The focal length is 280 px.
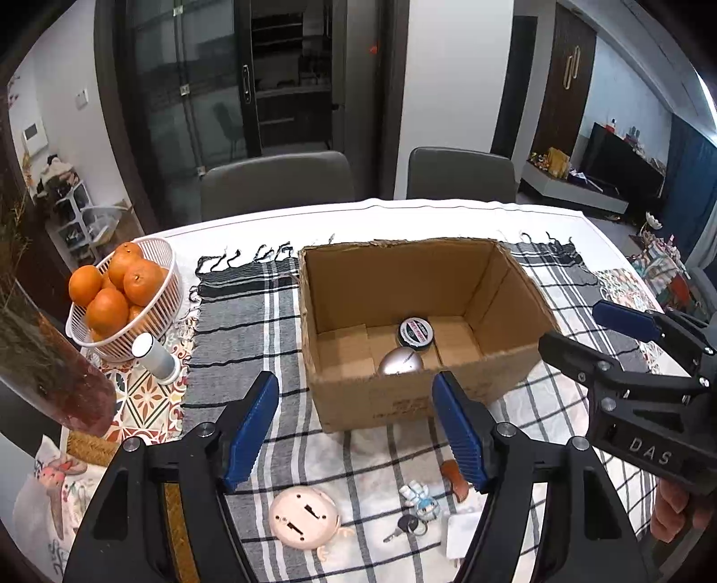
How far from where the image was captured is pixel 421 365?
323mm

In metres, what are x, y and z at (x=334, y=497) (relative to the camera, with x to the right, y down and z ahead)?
(-0.023, 0.208, 0.246)

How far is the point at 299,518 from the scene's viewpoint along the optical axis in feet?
0.666

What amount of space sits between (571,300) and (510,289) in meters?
0.301

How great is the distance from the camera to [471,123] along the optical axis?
46.82 inches

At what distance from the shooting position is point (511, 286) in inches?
11.08

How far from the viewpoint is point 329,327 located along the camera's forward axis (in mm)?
368

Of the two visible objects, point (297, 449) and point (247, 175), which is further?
point (247, 175)

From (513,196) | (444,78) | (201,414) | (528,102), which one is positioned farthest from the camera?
(528,102)

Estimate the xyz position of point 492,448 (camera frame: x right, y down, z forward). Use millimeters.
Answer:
(42, 44, 69)

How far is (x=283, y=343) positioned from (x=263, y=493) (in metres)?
0.202

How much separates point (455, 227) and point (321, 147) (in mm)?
2472

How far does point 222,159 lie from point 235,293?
4.122 feet

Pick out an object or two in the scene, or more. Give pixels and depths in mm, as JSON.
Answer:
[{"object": "pink round gadget", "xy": [304, 516], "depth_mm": 205}, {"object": "key", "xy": [403, 529], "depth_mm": 218}, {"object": "small white-topped cylinder", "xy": [155, 359], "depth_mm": 286}, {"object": "open box", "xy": [388, 280], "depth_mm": 315}, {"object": "checked cloth", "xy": [251, 323], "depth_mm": 391}]

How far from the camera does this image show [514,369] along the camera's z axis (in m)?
0.219

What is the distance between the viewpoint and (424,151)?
63.5 centimetres

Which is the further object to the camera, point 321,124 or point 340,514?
point 321,124

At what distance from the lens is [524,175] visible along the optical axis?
2245 millimetres
